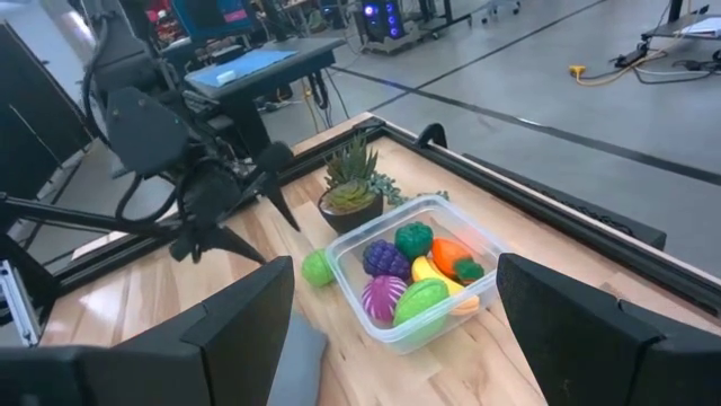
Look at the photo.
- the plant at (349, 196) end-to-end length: 7.6 cm
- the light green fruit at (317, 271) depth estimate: 48.7 cm
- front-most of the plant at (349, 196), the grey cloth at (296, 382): the grey cloth
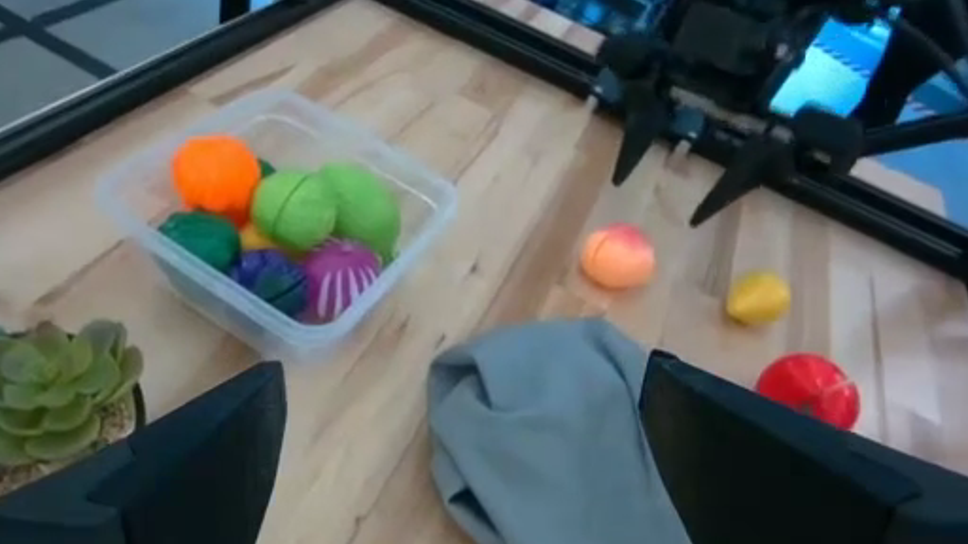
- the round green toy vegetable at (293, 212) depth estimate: 36.1 cm
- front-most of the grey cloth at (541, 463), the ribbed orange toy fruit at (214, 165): the grey cloth
